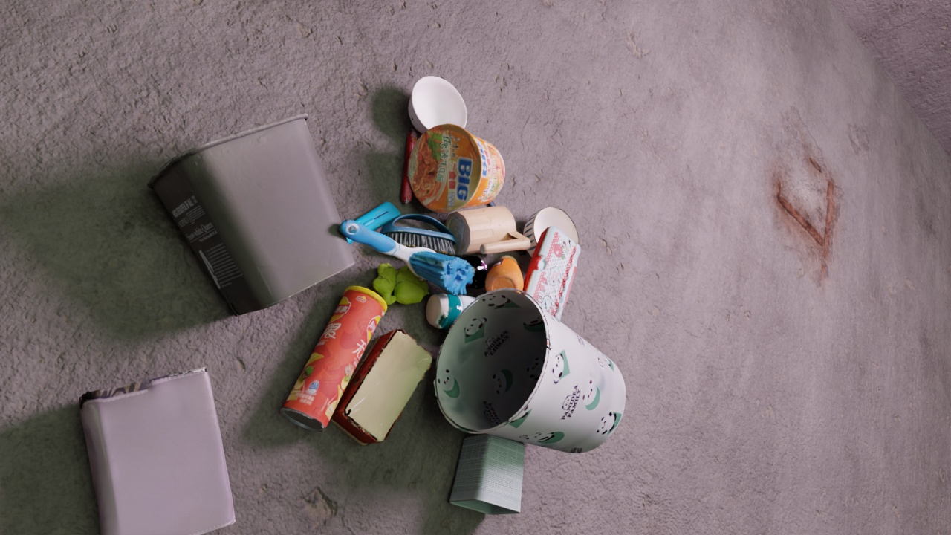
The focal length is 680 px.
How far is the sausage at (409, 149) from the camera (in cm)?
121.4
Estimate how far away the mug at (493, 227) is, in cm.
121.7
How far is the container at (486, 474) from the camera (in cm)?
111.1
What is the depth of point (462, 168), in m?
1.139
